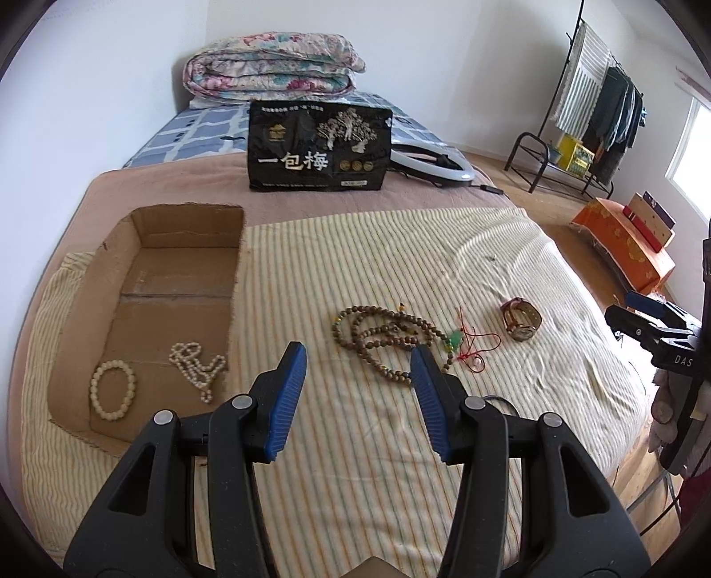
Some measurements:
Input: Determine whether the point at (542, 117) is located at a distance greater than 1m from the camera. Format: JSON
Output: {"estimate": true}
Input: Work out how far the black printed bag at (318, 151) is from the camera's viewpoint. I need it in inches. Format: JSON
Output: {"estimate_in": 15.8}
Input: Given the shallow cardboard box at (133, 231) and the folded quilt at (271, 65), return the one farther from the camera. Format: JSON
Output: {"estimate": "folded quilt"}
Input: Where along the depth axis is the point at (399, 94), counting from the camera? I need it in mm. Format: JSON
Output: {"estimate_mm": 1448}
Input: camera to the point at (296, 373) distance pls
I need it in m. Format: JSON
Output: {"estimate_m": 0.102}
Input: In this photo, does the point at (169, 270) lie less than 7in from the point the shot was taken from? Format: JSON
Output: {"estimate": false}
